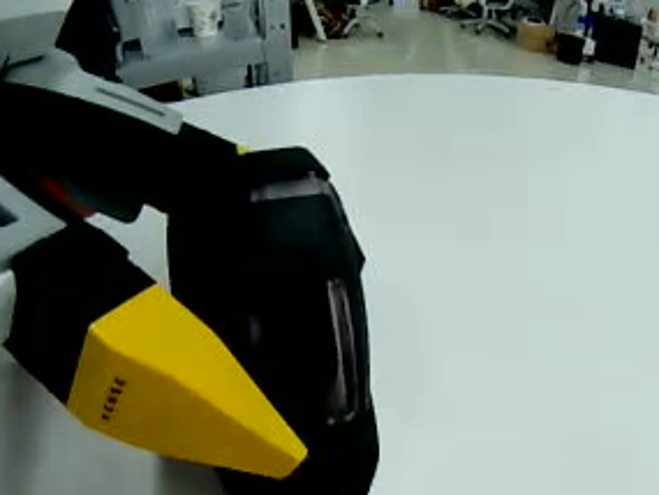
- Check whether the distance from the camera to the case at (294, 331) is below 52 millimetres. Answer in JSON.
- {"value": false}
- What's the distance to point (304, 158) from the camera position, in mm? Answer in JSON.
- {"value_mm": 124}
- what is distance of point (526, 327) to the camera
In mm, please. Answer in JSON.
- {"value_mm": 191}
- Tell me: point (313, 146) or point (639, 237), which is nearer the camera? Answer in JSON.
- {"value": "point (639, 237)"}
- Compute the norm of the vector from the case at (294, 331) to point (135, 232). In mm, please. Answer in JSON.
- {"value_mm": 192}
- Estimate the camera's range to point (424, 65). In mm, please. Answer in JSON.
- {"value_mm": 3340}
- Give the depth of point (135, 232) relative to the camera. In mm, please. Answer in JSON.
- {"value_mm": 264}
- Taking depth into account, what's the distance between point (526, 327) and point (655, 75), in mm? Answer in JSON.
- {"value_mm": 5279}
